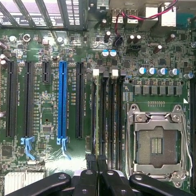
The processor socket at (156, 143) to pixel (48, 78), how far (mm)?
154

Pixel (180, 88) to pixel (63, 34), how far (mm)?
160

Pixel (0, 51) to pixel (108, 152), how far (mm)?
180

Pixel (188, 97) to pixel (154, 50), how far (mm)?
74

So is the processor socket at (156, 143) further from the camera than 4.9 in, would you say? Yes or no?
yes

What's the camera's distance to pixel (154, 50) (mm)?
206

